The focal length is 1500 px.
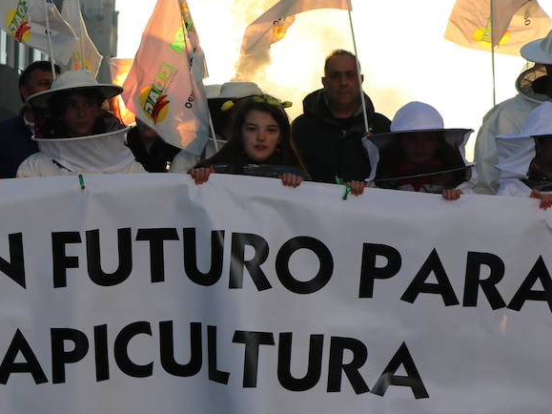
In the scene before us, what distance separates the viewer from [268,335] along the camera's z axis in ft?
20.3

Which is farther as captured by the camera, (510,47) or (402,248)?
(510,47)

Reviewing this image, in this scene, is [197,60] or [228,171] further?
[197,60]

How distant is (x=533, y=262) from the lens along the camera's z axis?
6.27 metres

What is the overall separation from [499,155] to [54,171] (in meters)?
2.04

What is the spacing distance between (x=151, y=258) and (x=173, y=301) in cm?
21

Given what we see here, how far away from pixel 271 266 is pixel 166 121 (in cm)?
225

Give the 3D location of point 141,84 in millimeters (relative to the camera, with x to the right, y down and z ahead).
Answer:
(-760, -693, 8457)

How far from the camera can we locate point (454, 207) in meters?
6.35

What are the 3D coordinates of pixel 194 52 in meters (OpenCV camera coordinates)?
(-0.47, -0.88, 8.57)

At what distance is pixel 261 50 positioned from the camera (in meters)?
9.50

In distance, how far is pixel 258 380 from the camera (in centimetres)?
613

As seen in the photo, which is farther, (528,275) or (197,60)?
(197,60)

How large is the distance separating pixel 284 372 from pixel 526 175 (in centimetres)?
140

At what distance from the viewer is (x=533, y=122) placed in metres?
6.45

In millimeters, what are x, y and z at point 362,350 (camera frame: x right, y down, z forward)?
(356, 590, 6207)

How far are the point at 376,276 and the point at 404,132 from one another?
73cm

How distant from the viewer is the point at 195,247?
6337 mm

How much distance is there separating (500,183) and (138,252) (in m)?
1.65

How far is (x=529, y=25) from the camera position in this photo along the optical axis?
940 cm

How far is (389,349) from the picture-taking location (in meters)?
6.21
